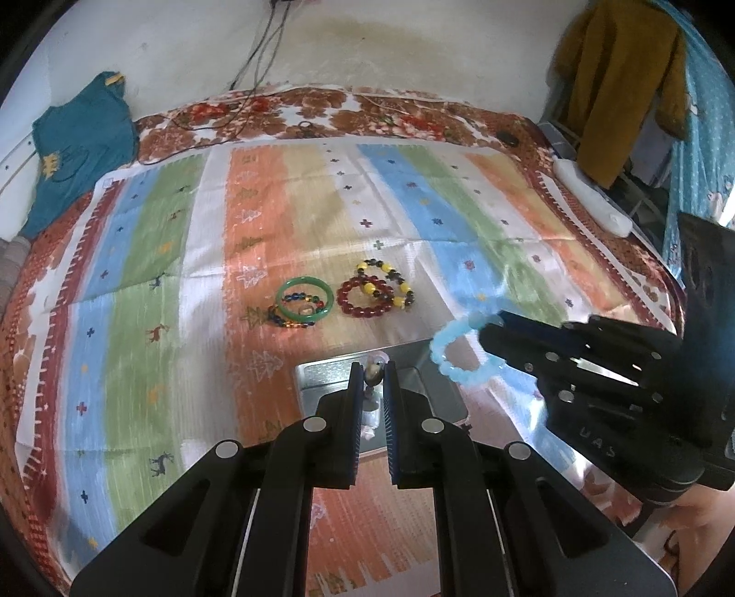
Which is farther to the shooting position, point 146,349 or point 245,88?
point 245,88

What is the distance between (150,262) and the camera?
13.01 inches

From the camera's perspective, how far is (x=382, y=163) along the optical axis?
0.600 m

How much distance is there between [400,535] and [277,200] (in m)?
0.513

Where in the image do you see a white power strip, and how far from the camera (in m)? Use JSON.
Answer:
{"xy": [593, 198], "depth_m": 0.727}

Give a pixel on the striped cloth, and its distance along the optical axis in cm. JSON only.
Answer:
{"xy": [184, 276], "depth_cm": 33.0}

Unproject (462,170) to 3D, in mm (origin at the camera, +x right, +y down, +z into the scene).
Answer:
(244, -356, 674)

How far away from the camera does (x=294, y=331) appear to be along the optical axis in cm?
32.7

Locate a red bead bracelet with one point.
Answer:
(365, 299)

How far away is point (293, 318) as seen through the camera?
0.331 m

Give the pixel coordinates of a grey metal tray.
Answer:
[439, 385]

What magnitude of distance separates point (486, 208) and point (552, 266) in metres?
0.195

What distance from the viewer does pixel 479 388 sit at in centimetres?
30.4

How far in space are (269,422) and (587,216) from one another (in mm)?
1046

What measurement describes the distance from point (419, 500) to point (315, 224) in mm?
407

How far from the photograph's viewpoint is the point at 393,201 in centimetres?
50.7

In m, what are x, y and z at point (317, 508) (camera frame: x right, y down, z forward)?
(-0.052, 0.193, 0.210)

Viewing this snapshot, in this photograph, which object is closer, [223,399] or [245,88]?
[223,399]

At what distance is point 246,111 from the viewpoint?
65.8 cm

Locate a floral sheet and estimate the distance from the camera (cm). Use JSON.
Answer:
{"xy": [322, 110], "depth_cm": 70.7}

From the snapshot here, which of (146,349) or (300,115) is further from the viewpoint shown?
(300,115)

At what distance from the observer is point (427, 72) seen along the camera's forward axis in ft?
2.552

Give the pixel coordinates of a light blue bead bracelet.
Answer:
(460, 354)
